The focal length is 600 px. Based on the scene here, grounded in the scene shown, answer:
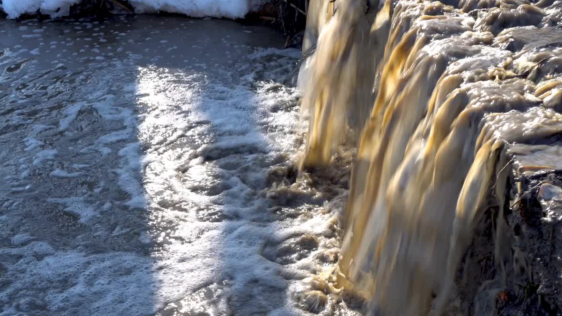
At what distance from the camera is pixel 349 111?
379 cm

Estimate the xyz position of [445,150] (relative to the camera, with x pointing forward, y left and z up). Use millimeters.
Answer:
(2050, -565, 27)

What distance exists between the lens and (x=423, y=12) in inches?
113

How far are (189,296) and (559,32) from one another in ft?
6.74

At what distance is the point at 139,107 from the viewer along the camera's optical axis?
4.97 metres

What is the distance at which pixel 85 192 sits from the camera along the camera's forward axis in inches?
153

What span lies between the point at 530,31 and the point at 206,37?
440 cm

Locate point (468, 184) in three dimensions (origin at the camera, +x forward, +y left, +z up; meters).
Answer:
(1.86, -0.58, -0.08)

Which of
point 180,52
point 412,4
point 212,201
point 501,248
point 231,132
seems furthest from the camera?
point 180,52

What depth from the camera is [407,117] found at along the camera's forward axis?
8.25ft

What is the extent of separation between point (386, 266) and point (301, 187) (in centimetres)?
144

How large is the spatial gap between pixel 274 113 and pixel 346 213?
1.80m

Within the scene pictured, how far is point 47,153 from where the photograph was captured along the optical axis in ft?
14.2

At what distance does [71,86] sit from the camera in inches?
211

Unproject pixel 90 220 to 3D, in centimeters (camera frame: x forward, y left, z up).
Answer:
(360, 115, -38)

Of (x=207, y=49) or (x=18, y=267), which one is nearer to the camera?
(x=18, y=267)

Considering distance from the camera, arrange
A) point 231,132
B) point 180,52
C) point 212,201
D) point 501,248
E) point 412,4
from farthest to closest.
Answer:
point 180,52 > point 231,132 > point 212,201 > point 412,4 > point 501,248

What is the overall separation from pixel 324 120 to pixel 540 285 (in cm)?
255

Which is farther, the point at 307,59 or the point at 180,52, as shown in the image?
the point at 180,52

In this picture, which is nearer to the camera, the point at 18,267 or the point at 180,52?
the point at 18,267

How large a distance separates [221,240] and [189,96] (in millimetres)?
2090

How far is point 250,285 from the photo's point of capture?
306cm

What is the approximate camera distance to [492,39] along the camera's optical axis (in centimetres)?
250
